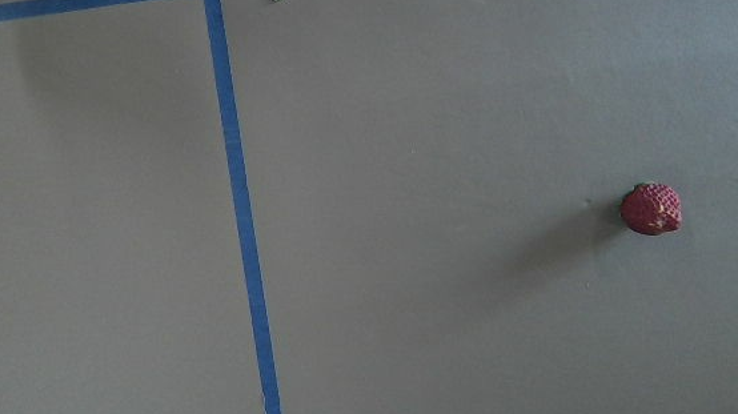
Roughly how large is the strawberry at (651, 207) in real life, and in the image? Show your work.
True size ≈ 2.9 cm
Opposite edges: (651, 184), (651, 234)
Size in the image = 234 − 184 = 50 px
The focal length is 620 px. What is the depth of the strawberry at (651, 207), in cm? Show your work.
Depth = focal length × true size / size in the image = 620 × 2.9 / 50 = 36.0 cm
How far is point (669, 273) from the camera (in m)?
0.38
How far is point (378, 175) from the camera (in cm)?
37.0
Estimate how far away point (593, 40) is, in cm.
36.5
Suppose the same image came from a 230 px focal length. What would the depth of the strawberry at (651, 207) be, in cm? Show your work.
Depth = focal length × true size / size in the image = 230 × 2.9 / 50 = 13.3 cm
